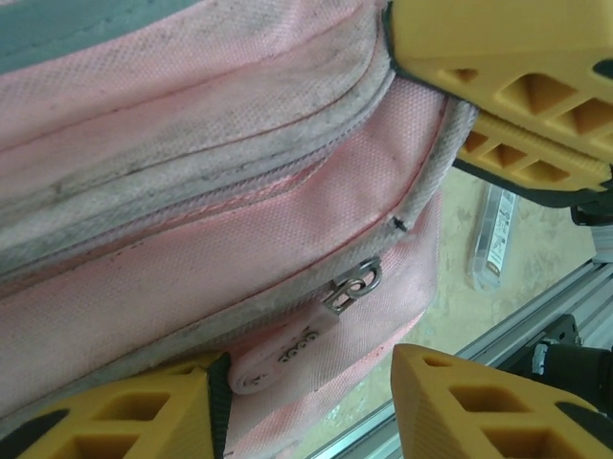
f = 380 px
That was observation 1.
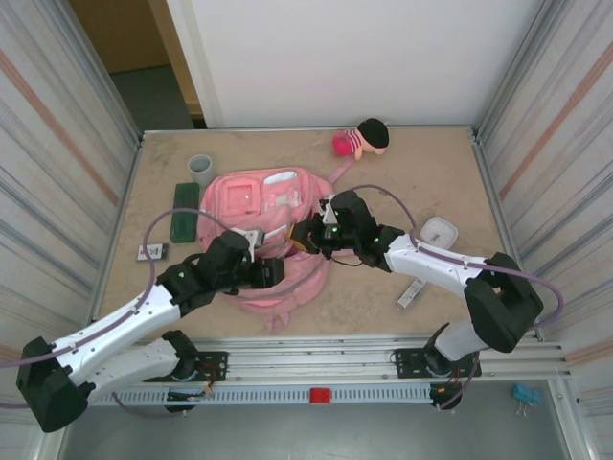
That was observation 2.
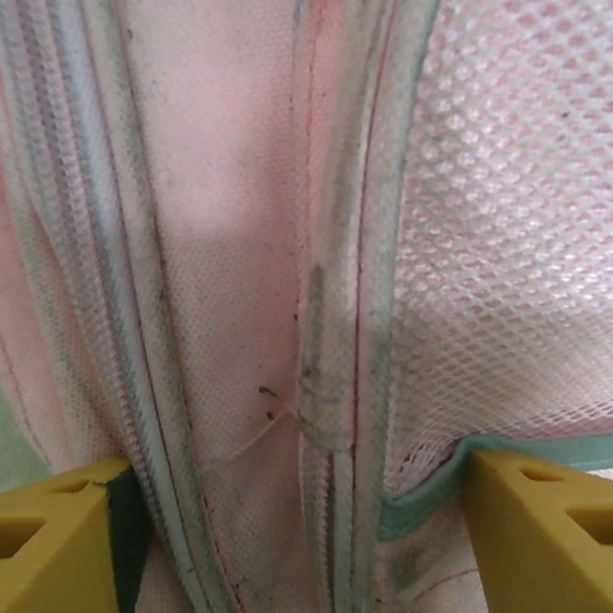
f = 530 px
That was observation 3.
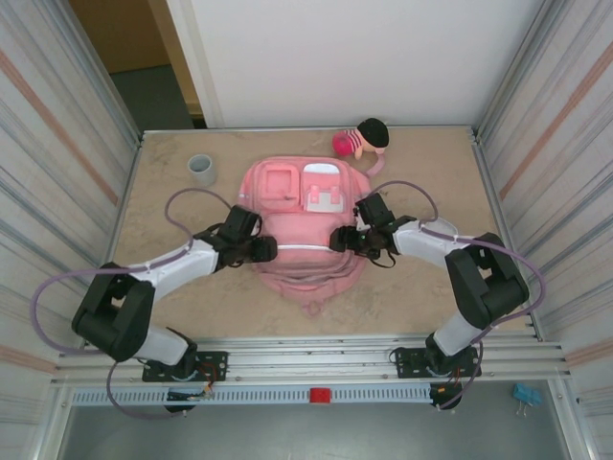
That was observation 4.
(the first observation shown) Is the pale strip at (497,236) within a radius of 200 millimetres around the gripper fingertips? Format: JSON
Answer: {"result": false}
